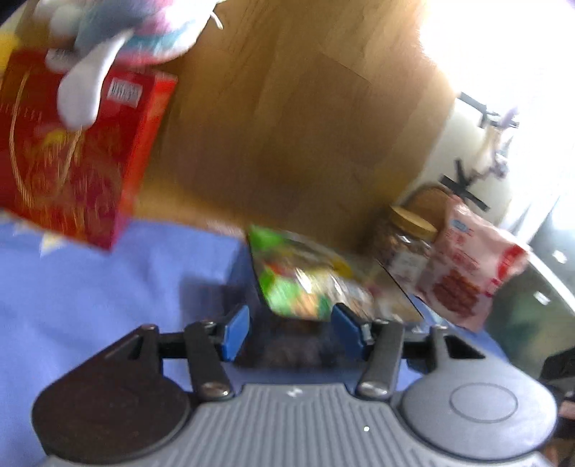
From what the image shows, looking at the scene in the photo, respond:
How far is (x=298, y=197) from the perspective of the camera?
412 mm

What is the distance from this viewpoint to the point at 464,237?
0.448m

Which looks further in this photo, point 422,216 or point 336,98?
point 422,216

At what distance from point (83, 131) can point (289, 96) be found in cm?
25.3

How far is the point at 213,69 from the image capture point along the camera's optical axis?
0.893 ft

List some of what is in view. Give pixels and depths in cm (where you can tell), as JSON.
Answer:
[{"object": "pink snack bag", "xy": [470, 263], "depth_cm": 44.4}, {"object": "plush toy", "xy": [122, 32]}, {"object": "nut jar", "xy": [406, 244], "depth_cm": 40.1}, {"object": "dark box", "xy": [248, 283], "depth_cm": 22.1}, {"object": "wooden panel", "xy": [288, 125], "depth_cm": 33.9}, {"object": "red gift box", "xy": [75, 151], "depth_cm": 18.1}]

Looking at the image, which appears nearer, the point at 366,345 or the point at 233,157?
the point at 366,345

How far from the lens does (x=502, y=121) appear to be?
0.329 m

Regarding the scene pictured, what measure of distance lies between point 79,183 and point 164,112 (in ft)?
0.497

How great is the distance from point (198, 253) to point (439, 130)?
426mm

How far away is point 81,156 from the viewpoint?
0.609 feet

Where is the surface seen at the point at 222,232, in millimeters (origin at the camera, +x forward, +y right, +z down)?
(384, -106, -22)

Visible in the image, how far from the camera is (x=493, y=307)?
578mm

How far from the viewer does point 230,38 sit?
254mm

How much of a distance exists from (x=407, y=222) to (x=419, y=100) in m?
0.201

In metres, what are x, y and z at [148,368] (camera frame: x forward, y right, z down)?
(0.061, -0.040, 0.034)

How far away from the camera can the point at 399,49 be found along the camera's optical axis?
289 mm

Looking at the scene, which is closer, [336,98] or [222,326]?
[222,326]
